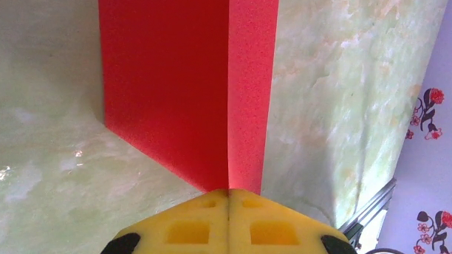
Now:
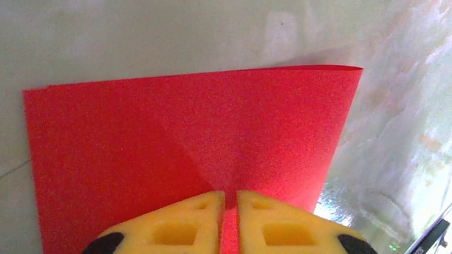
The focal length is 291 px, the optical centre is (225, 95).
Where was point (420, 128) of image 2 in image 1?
[339, 102]
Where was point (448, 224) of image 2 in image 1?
[361, 226]
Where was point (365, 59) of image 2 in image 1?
[306, 17]
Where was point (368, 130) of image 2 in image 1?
[306, 75]
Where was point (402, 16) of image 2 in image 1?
[327, 1]
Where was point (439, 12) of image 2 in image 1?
[348, 12]
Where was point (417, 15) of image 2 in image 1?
[335, 6]
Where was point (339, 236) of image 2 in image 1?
on the gripper
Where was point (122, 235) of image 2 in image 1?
on the gripper
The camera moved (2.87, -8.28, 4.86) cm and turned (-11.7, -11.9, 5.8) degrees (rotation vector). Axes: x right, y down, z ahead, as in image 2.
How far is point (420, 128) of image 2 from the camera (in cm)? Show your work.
Match in image 1: (339, 102)
Lens distortion: small
With the camera's turn undone = (339, 102) rotated by (11.7, 11.9, -5.8) degrees = (417, 23)
Parallax in y = 23 - 128 = -105 px
Pixels from centre = 23 - 95 = -72 px
Depth = (focal length · move down - pixels from centre · move ahead) / parallax = (291 · (-8.28) - (-72) · 4.86) / (-105) = (-2409.48 - (-349.92)) / (-105) = -2059.56 / (-105) = 19.6 cm
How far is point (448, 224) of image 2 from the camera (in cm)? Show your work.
Match in image 1: (361, 226)
Lens distortion: small
With the camera's turn undone = (361, 226) rotated by (11.7, 11.9, -5.8) degrees = (442, 154)
Parallax in y = 154 - 224 = -70 px
Pixels from centre = 154 - 95 = 59 px
Depth = (focal length · move down - pixels from centre · move ahead) / parallax = (291 · (-8.28) - 59 · 4.86) / (-70) = (-2409.48 - 286.74) / (-70) = -2696.22 / (-70) = 38.5 cm
